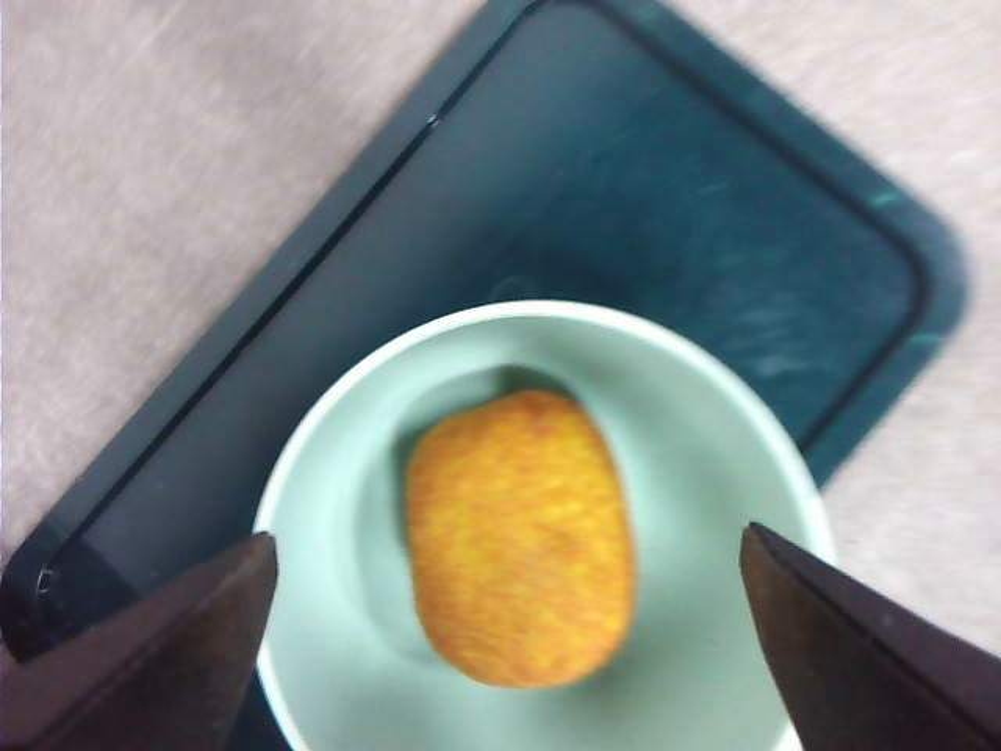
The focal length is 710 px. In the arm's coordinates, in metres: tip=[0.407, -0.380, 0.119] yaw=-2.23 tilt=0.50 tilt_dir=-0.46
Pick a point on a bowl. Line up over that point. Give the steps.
Bowl: pixel (704, 470)
Spot straight below the gripper: (535, 529)
Gap right in the picture ≈ 0.040 m
Gap up in the picture ≈ 0.013 m
Picture right, in the arm's axes = (cos(yaw), sin(yaw)) = (cos(-2.23), sin(-2.23)) = (-0.612, -0.790)
Picture up, in the arm's axes = (-sin(yaw), cos(yaw)) = (0.790, -0.612)
Move = gap right · picture right + gap up · picture up = 0.040 · (-0.612, -0.790) + 0.013 · (0.790, -0.612) = (-0.014, -0.040) m
Goal = tip + move = (0.407, -0.380) + (-0.014, -0.040) = (0.393, -0.420) m
Distance to move = √((-0.014)² + (-0.040)²) = 0.042 m
Already lined up (within 0.02 m)? 0.042 ≥ 0.02, so no
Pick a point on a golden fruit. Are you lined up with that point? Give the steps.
Golden fruit: pixel (520, 540)
Spot straight below the gripper: (535, 529)
Gap right in the picture ≈ -0.003 m
Gap up in the picture ≈ -0.002 m
Picture right, in the arm's axes = (cos(yaw), sin(yaw)) = (cos(-2.23), sin(-2.23)) = (-0.612, -0.790)
Picture up, in the arm's axes = (-sin(yaw), cos(yaw)) = (0.790, -0.612)
Move = gap right · picture right + gap up · picture up = -0.003 · (-0.612, -0.790) + (-0.002) · (0.790, -0.612) = (0.000, 0.004) m
Goal = tip + move = (0.407, -0.380) + (0.000, 0.004) = (0.407, -0.376) m
Distance to move = √(0.000² + 0.004²) = 0.004 m
Lined up (within 0.02 m)? 0.004 < 0.02, so yes
